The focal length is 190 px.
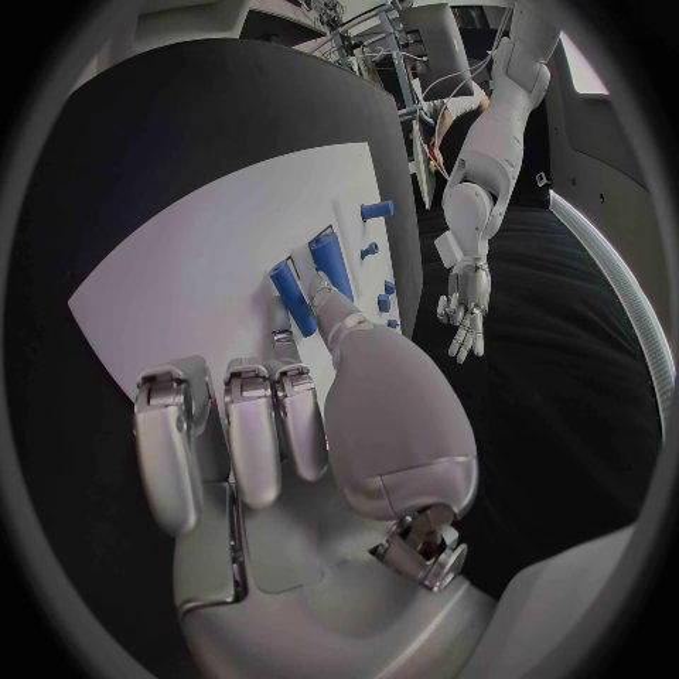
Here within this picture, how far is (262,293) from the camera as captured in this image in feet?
0.439

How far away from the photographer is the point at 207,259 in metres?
0.098

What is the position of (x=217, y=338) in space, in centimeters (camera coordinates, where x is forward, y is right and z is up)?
(10.8, -7.5, 0.0)

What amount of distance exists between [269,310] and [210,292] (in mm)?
45

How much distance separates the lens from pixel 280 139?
0.427 ft

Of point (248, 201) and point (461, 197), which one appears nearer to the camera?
point (248, 201)

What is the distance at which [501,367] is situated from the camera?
0.659 meters

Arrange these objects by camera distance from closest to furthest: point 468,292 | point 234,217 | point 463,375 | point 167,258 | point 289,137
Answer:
point 167,258, point 234,217, point 289,137, point 468,292, point 463,375

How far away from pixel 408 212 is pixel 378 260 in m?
0.310

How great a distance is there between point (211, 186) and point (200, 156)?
19 millimetres

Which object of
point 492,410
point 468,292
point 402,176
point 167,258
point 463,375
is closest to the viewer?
point 167,258

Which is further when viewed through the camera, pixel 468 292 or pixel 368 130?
pixel 468 292

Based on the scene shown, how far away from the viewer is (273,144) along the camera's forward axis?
0.412 ft

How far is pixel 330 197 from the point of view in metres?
0.187

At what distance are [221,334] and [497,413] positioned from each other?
88.8cm

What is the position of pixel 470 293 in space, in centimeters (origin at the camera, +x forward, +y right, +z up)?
(32.2, 27.3, 7.3)

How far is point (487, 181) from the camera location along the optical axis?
23.0 cm

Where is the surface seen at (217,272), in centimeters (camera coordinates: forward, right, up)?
(10.4, -7.4, 3.4)

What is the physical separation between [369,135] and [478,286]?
1.018ft

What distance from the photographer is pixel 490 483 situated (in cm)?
45.5

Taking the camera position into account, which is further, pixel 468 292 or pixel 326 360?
pixel 468 292

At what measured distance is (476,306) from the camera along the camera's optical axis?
12.41 inches

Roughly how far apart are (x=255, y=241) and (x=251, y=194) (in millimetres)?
29
